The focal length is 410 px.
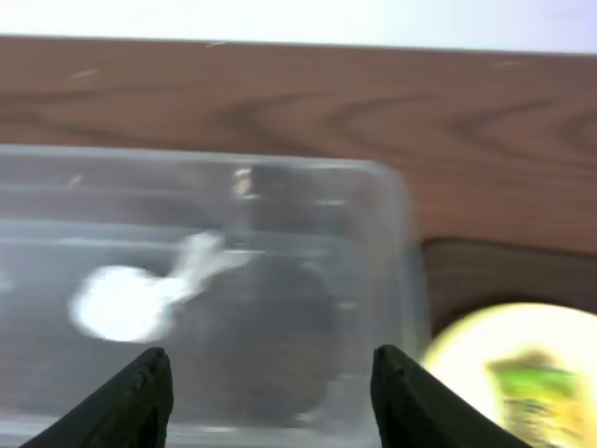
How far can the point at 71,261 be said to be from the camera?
0.272 meters

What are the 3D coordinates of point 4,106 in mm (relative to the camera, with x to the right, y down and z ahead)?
(-260, -104, 335)

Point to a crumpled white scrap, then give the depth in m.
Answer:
(122, 303), 0.247 m

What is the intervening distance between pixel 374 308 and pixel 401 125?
6.71 inches

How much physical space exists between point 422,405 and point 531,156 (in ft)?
1.131

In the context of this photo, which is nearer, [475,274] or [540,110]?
[475,274]

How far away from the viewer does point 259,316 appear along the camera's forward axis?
265 millimetres

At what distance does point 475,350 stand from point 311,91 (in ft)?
0.813

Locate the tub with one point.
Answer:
[389, 237]

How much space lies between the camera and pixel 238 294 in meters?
0.271

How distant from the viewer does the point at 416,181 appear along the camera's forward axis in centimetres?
33.0

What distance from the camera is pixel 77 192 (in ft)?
0.850

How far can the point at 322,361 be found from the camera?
0.834 feet

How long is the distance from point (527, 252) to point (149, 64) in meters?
0.355

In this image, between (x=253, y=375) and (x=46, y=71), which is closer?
(x=253, y=375)

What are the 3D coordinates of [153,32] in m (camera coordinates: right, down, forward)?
(-0.140, -0.185, 0.380)

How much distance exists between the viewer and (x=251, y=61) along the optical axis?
0.382 m

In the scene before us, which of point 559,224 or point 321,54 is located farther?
point 321,54

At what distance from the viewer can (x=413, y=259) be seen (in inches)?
11.48
